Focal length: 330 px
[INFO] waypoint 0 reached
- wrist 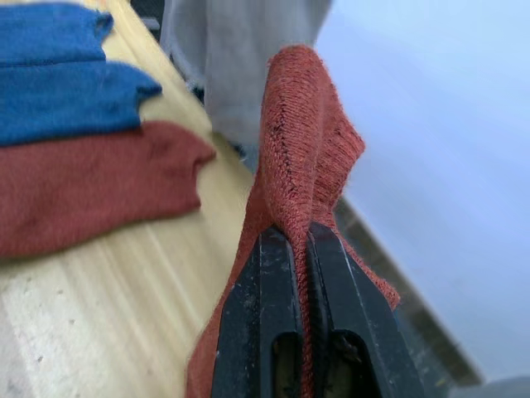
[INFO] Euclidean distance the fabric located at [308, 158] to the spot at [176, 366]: 14.3 cm
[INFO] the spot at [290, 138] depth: 9.8 cm
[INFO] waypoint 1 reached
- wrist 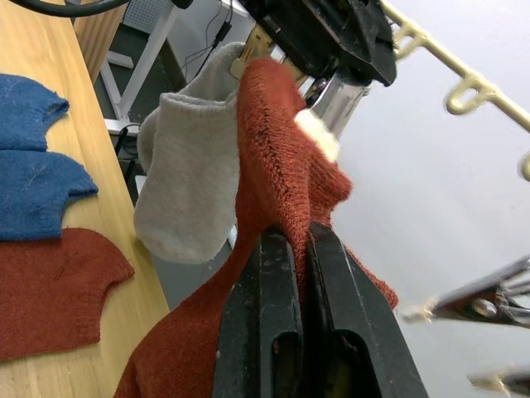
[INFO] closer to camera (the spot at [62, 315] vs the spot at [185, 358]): the spot at [185, 358]
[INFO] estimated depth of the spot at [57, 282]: 22.8 cm
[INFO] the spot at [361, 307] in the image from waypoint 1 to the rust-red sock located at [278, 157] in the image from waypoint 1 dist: 4.6 cm
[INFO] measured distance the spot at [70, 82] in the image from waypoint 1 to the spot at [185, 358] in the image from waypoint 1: 36.2 cm
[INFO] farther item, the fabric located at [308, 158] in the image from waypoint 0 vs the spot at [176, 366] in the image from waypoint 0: the spot at [176, 366] in the image from waypoint 0
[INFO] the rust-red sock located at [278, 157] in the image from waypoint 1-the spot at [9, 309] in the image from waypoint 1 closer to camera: the rust-red sock located at [278, 157] in the image from waypoint 1
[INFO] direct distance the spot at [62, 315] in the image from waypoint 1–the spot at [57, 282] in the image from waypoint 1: 2.4 cm
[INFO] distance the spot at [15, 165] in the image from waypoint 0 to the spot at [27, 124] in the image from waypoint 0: 3.7 cm
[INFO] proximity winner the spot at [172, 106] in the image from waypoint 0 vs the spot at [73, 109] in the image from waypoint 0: the spot at [73, 109] in the image from waypoint 0
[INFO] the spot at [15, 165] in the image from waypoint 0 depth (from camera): 20.5 cm
